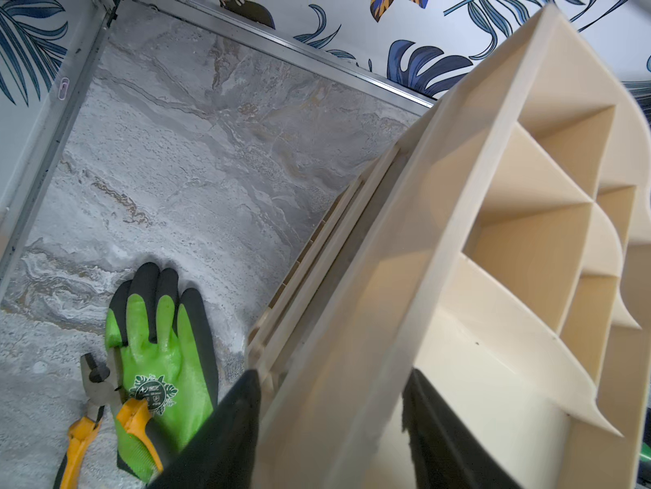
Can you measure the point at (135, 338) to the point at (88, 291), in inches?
2.8 in
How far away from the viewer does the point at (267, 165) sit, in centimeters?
35.5 cm
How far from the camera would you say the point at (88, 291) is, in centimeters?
29.0 cm
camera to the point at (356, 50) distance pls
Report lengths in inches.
16.4 in
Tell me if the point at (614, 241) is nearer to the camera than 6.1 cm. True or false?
False
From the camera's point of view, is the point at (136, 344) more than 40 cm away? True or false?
False
